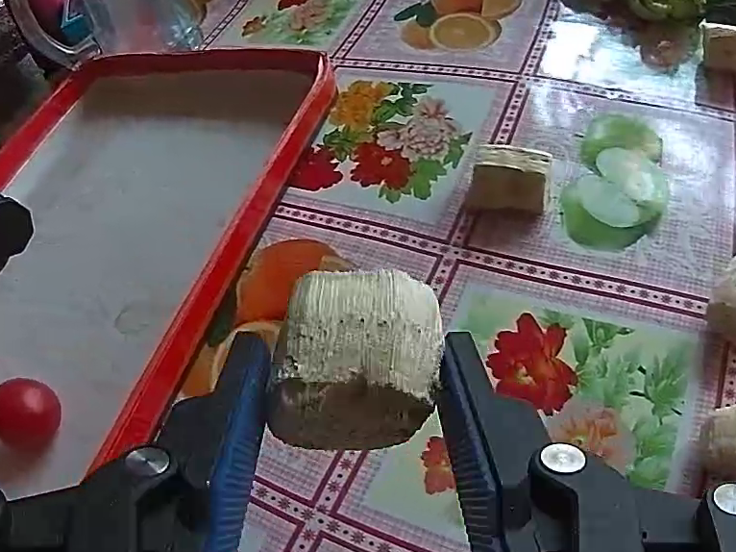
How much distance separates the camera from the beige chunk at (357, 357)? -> 10.4 cm
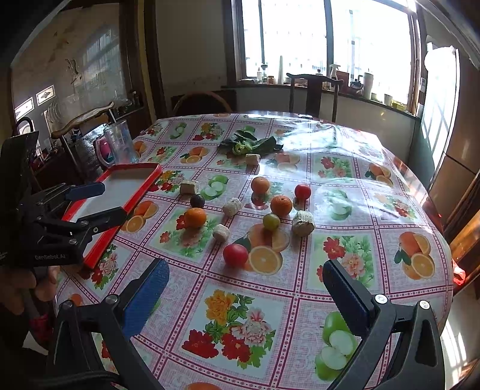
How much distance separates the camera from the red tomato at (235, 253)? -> 22.8 cm
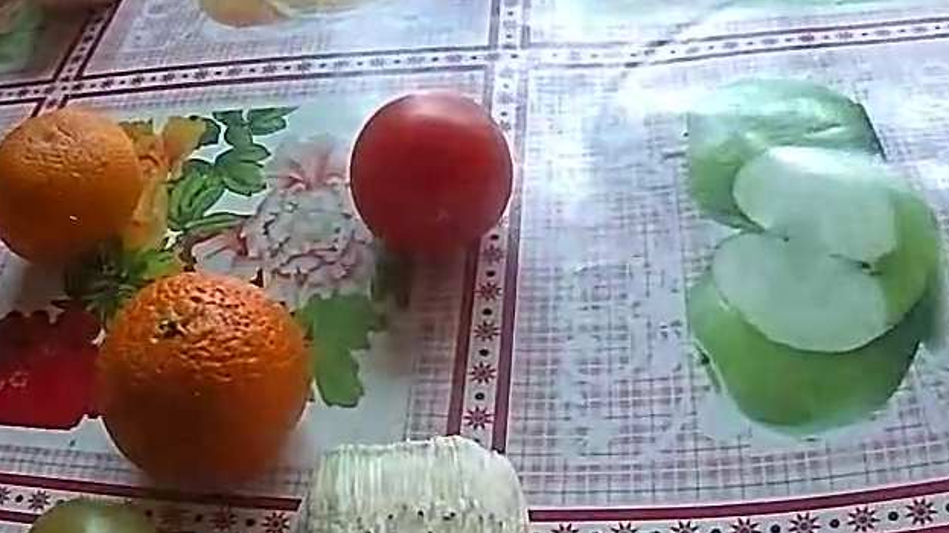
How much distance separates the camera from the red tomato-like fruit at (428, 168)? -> 17.1 cm
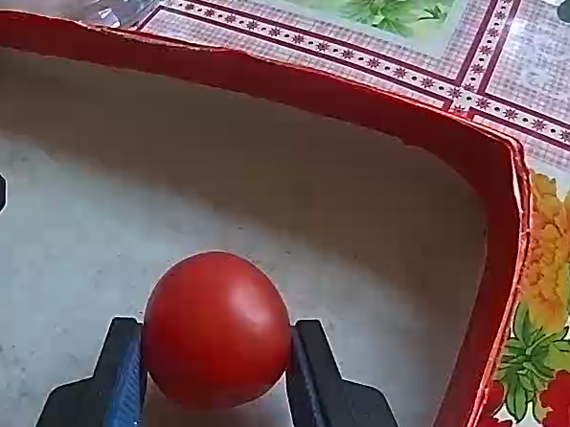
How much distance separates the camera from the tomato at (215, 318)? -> 11.0 cm
